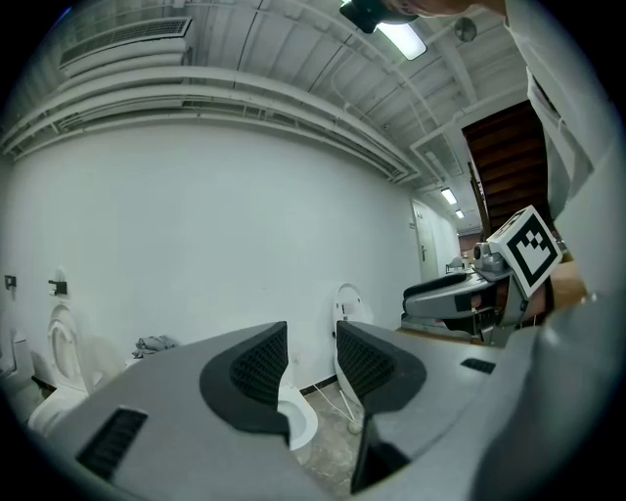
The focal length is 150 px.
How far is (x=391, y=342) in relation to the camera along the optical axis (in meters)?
0.07

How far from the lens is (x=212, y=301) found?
2.820 feet

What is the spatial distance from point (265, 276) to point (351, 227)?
102.6 centimetres

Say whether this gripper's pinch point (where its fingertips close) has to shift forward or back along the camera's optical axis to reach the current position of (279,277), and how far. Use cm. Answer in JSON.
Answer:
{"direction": "forward", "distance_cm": 100.4}

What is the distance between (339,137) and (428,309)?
6.337 feet

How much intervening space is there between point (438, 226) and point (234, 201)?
455.4 centimetres

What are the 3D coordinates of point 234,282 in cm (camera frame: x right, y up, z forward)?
(-53.8, -22.6, 95.0)

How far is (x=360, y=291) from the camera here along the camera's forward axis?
1.38m

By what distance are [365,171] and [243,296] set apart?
6.961 ft

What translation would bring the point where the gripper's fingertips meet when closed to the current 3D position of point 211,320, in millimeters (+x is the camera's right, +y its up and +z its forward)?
(-682, -424, 723)

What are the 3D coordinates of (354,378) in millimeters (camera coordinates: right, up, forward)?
(30, -90, 82)

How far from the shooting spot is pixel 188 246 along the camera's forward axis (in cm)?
83.0

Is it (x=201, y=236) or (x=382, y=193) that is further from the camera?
(x=382, y=193)

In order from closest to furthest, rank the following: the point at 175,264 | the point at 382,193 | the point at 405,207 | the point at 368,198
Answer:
1. the point at 175,264
2. the point at 368,198
3. the point at 382,193
4. the point at 405,207

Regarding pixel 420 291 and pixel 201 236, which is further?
pixel 201 236

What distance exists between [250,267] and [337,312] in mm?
794

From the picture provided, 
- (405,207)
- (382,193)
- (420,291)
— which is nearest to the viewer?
(420,291)

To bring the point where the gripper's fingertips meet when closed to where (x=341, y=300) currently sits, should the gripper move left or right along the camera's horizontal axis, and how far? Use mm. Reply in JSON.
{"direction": "right", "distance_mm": 263}

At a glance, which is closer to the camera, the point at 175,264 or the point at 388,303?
the point at 175,264

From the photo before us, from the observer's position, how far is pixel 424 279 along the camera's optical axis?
237.2 centimetres

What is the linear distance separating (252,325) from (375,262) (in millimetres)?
1435

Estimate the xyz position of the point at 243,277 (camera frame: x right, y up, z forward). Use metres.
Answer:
(-0.486, -0.196, 0.986)

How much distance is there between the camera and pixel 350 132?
1.30 meters

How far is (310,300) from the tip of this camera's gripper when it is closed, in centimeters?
116.4

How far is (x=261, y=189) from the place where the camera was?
113.9 cm

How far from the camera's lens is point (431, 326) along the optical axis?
1.46 metres

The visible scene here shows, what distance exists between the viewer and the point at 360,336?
8.3 cm
